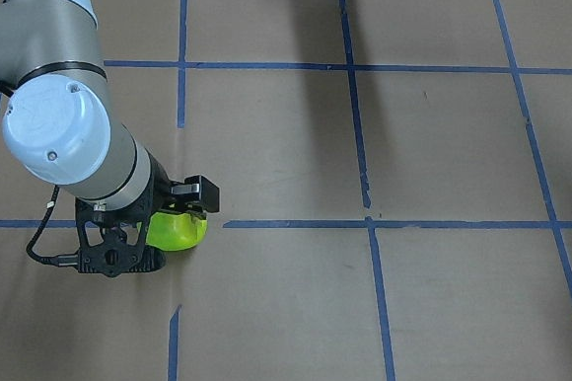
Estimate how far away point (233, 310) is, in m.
0.802
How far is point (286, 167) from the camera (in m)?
0.900
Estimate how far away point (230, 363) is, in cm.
77.4
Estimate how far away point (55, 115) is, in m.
0.516
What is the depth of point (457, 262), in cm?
84.4
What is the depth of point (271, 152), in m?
0.907
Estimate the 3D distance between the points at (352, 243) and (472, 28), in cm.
40.3
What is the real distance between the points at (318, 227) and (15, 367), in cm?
38.8
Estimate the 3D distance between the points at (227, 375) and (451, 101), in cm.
48.1
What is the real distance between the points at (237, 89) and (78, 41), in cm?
40.0
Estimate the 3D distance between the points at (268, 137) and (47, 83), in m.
0.435
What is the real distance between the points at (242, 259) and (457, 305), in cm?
26.2
